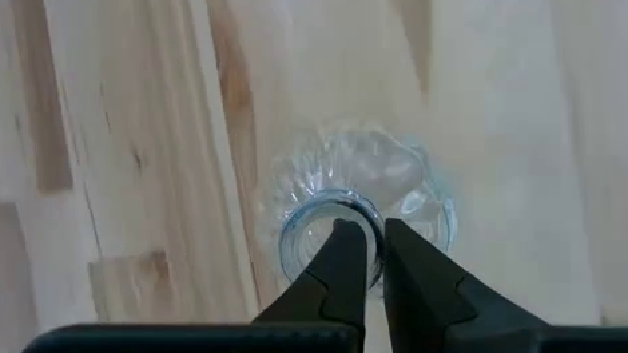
[request] Checking: how far is the surface at (199, 20) from my camera right now?
[reply] about 23.3 cm
[request] Checking: how far is the surface at (295, 15) from my camera right now?
[reply] about 22.8 cm
[request] Checking: how far is the surface at (80, 157) from my camera right now?
[reply] about 24.0 cm
[request] Checking: how far is the surface at (485, 54) from my camera right now?
[reply] about 22.1 cm
